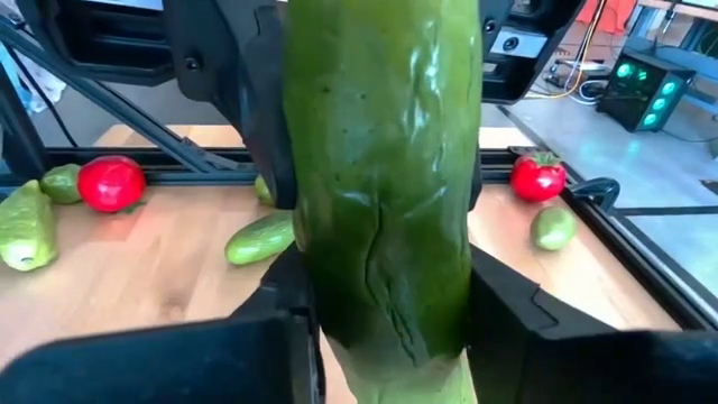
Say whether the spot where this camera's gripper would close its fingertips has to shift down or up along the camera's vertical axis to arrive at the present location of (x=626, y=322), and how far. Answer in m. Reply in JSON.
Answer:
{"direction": "down", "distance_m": 0.101}

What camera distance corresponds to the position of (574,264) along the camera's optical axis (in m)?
0.420

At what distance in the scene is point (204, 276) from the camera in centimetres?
37.6

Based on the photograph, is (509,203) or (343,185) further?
(509,203)

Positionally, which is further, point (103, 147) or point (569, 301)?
point (103, 147)

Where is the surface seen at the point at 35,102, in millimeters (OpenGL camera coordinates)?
(-434, 134, -486)

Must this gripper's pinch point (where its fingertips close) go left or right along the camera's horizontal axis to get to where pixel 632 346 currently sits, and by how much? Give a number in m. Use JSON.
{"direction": "right", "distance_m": 0.020}

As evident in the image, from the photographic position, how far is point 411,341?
0.262ft

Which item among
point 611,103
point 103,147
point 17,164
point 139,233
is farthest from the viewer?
point 611,103

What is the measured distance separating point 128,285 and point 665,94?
3.715 meters

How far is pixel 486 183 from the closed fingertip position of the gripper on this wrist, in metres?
0.481

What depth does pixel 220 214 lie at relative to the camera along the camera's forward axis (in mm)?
459

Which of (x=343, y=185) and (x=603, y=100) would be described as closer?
(x=343, y=185)

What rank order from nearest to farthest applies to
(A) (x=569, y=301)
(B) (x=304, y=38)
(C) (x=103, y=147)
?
(B) (x=304, y=38), (A) (x=569, y=301), (C) (x=103, y=147)

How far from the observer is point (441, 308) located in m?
0.079

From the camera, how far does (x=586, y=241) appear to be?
455 millimetres

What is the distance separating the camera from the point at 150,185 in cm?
49.9

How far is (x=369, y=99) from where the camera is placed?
63mm

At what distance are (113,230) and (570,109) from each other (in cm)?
372.4

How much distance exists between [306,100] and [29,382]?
5.3cm

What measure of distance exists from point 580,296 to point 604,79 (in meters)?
3.781

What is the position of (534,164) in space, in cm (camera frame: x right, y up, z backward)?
(23.8, 5.1, -48.9)

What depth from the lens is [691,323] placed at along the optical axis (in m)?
0.348

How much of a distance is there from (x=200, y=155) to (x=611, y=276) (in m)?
0.527

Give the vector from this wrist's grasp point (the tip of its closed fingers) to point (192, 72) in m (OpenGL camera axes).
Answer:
(-0.064, 0.060, -0.008)

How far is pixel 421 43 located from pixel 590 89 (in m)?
4.112

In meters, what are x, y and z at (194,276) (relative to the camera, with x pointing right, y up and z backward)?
(-0.169, -0.077, -0.375)
